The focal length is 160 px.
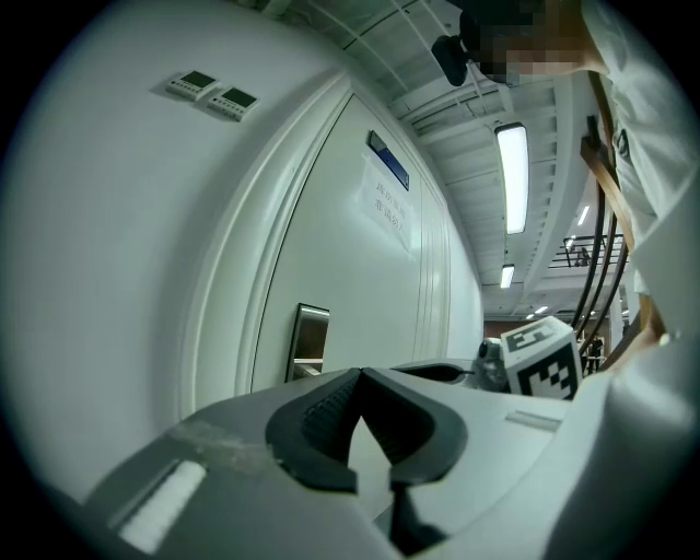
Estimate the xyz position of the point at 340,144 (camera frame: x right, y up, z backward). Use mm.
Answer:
(-34, 390, -389)

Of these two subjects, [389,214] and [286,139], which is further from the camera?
[389,214]

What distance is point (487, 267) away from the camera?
2.467 metres

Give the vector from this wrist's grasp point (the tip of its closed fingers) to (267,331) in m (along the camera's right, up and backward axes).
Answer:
(-0.149, -0.029, -0.139)

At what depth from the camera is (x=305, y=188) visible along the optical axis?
1.024 ft

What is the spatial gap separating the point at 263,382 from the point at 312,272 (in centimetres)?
21.7

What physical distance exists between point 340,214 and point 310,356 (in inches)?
12.47

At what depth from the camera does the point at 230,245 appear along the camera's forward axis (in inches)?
7.80

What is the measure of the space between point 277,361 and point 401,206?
25.34 inches

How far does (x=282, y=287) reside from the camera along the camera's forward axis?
0.900 feet

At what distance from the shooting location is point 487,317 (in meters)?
4.541

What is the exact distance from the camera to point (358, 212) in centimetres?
42.0

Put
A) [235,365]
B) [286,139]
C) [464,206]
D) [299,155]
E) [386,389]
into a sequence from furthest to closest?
[464,206]
[299,155]
[286,139]
[235,365]
[386,389]

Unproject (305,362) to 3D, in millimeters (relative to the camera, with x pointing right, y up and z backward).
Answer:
(-88, -150, -284)

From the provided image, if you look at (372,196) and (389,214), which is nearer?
(372,196)

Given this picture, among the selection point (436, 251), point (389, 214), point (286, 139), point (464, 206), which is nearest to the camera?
point (286, 139)

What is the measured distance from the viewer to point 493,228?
62.52 inches

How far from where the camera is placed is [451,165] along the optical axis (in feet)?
3.609

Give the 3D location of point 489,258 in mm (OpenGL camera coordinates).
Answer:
(2203, 383, -2213)

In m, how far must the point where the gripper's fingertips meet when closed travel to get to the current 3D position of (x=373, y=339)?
0.345

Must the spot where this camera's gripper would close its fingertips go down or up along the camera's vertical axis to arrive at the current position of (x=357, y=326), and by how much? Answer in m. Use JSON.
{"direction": "down", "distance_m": 0.055}

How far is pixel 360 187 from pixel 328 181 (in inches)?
4.55

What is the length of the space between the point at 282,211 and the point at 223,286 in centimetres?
16.3

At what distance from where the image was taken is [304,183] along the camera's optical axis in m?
0.312

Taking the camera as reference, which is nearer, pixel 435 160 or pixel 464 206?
pixel 435 160

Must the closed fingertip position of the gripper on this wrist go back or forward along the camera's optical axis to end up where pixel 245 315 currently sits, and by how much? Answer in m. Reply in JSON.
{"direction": "forward", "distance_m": 0.110}
